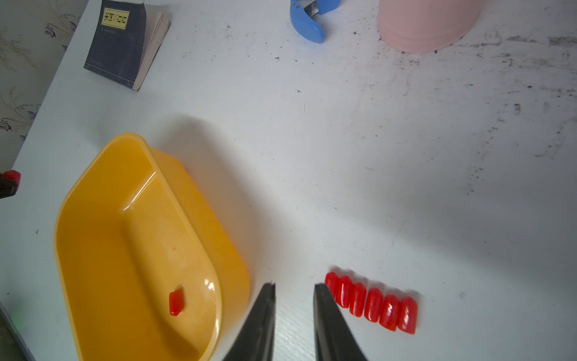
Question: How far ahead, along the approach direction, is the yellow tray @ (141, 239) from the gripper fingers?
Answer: 14.7 cm

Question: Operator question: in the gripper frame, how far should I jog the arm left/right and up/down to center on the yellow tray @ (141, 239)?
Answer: left 20.3 cm, down 10.3 cm

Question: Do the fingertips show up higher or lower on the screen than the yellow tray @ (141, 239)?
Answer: lower

